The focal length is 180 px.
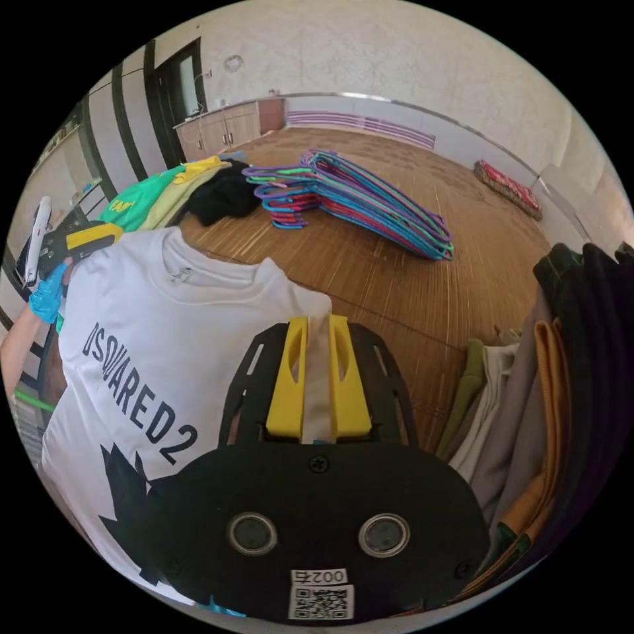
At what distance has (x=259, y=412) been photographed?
0.206ft

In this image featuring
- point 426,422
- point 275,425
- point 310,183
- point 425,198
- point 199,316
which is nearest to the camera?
point 275,425

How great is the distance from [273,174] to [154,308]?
1.077 ft

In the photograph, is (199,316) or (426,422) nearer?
(426,422)

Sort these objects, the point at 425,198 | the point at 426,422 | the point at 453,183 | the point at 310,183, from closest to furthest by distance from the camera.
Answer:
the point at 426,422
the point at 310,183
the point at 425,198
the point at 453,183

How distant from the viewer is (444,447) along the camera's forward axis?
174 millimetres

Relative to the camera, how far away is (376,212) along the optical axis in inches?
11.45

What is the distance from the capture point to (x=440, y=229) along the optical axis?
253 mm

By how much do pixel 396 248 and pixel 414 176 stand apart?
64.9 cm

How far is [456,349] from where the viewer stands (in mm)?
262

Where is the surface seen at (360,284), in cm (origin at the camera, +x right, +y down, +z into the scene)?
(7.1, -6.0, 31.2)

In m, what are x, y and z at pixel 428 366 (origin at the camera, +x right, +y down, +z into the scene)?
(0.169, 0.072, 0.249)

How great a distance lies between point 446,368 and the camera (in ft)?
0.81

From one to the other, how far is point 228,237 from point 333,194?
0.815 ft

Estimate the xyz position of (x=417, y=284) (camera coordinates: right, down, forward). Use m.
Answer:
(0.188, -0.067, 0.322)

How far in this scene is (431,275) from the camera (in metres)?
0.34

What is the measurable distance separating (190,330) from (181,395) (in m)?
0.10

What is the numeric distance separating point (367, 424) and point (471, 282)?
0.45 meters

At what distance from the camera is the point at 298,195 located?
0.36m

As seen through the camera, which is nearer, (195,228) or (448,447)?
(448,447)

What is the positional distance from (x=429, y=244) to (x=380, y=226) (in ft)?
0.40

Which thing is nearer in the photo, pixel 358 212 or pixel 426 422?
pixel 426 422

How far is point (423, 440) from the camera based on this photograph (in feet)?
0.65
